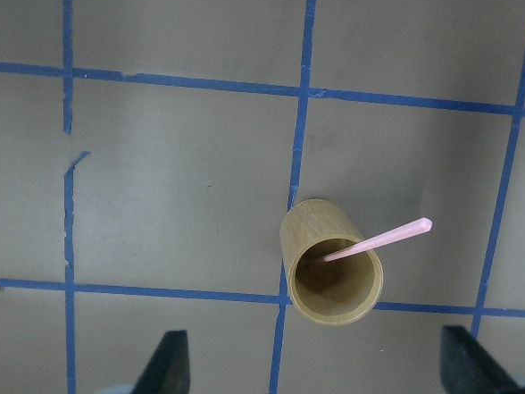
Question: Where's the cylinder relative to the claw, left or right?
Answer: To reach the cylinder, the hand has to go right.

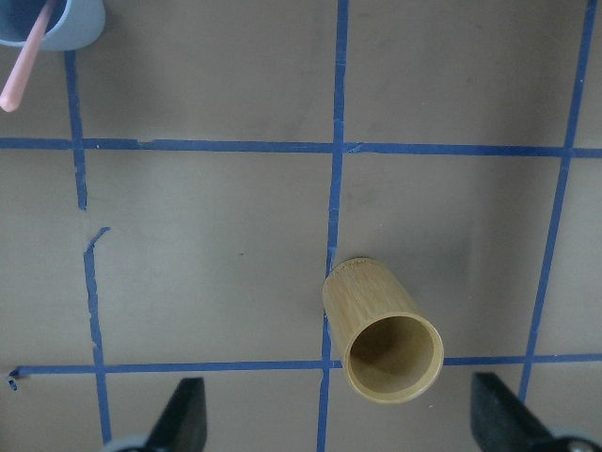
Question: Where's the blue cup relative to the claw, left or right?
Answer: To reach the blue cup, the hand has to go left.

